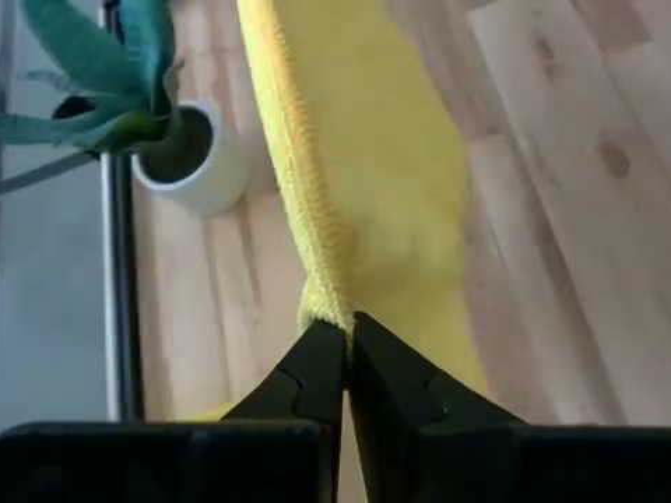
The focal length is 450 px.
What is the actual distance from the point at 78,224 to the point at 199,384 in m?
1.494

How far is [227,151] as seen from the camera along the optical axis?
0.435 metres

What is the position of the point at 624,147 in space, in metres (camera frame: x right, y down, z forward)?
(0.248, -0.090, 0.402)

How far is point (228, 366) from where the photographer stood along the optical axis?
433mm

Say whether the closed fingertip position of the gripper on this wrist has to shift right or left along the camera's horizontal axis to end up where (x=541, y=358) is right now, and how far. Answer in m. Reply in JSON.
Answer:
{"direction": "right", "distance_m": 0.161}

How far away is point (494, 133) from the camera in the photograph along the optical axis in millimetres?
435

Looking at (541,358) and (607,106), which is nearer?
(541,358)

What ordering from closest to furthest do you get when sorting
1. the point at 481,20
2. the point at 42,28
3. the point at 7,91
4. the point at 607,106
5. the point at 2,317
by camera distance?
the point at 42,28, the point at 607,106, the point at 481,20, the point at 2,317, the point at 7,91

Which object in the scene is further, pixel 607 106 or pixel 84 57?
pixel 607 106

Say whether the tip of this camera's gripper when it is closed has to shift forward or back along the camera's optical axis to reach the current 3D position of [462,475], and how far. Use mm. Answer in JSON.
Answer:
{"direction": "back", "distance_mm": 64}

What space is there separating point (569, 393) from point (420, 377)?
1.136ft

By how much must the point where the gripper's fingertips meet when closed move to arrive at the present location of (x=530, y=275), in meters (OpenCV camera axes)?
(0.160, 0.001, 0.281)

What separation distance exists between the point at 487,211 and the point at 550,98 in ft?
0.408

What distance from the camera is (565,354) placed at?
1.208 ft

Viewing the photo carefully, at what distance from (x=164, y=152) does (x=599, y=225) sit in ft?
1.292

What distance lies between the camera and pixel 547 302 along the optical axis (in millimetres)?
382

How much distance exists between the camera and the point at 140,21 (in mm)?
340

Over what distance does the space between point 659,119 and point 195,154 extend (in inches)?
16.35

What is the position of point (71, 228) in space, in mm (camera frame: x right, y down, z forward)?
(-999, -87, 1655)

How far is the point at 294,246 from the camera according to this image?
45.3 centimetres

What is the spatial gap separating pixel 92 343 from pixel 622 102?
1.579 metres

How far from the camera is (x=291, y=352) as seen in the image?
80 millimetres

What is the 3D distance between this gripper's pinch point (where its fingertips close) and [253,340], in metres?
0.342

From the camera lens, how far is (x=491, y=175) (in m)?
0.424

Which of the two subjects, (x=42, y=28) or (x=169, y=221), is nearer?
(x=42, y=28)

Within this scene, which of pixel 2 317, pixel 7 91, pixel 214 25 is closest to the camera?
pixel 214 25

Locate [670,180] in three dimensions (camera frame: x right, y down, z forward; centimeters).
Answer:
(27.5, -5.8, 38.5)
